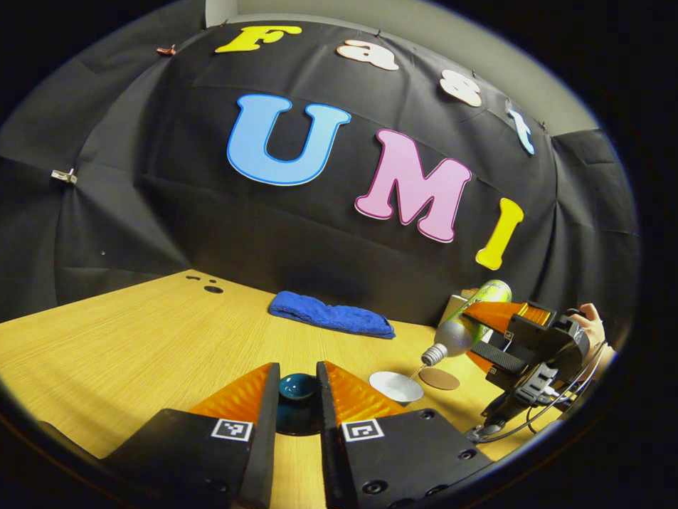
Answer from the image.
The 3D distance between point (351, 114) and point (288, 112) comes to 19.5 cm.
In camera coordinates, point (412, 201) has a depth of 69.8 cm.
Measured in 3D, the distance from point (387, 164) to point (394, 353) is 60.2 cm.
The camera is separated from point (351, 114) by 60.2 cm.
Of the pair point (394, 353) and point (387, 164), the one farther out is point (387, 164).
